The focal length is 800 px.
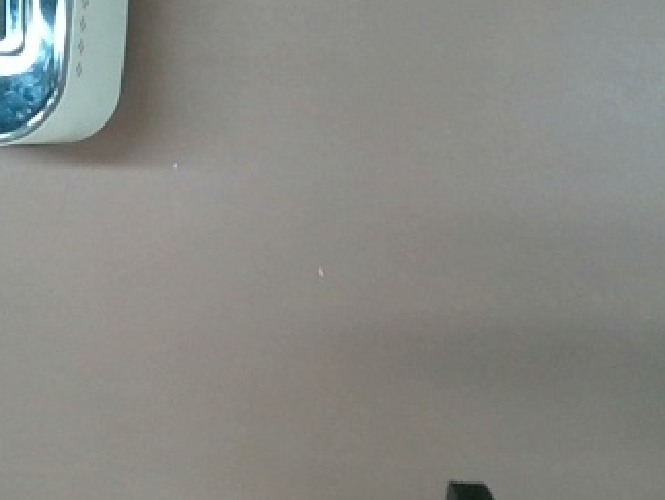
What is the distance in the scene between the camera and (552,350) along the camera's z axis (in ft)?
2.14

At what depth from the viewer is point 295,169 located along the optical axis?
0.62 meters

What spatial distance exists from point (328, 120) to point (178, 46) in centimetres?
12.8

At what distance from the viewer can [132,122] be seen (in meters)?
0.60

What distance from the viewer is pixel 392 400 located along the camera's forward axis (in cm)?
65.0

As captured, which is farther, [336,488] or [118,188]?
[336,488]

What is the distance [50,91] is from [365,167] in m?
0.27

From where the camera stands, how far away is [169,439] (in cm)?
64.4

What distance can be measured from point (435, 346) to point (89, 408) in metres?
0.28

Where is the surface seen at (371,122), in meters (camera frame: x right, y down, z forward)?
(0.029, -0.098, 0.617)

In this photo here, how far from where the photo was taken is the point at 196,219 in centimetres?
61.9

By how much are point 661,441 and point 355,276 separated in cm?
28.2

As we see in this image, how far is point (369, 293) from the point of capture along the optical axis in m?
0.64

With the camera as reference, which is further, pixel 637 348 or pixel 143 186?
pixel 637 348

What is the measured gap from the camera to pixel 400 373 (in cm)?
64.8

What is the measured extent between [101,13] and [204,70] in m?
0.12

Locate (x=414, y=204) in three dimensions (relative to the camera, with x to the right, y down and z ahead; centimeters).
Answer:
(6.2, -3.5, 62.8)

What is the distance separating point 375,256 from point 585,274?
16.5 centimetres

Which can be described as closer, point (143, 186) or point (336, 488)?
point (143, 186)

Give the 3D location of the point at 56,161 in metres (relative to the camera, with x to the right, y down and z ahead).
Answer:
(-0.216, -0.069, 0.605)

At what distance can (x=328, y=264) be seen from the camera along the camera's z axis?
63.1 cm
